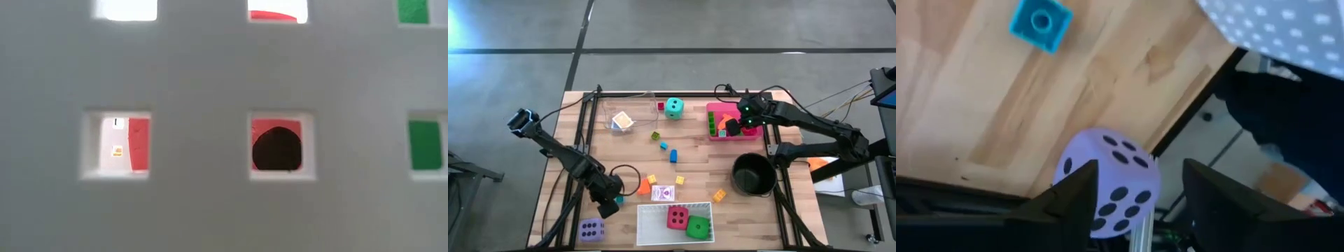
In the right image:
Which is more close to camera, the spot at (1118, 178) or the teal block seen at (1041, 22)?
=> That would be the teal block seen at (1041, 22).
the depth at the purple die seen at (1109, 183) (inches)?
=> 7.1 inches.
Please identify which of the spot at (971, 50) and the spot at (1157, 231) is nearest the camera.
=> It looks like the spot at (971, 50) is nearer.
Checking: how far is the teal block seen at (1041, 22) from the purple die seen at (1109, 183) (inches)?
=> About 5.0 inches, straight-line.
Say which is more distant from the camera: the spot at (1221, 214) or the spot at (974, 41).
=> That would be the spot at (974, 41).
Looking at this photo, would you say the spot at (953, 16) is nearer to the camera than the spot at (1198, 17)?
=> yes
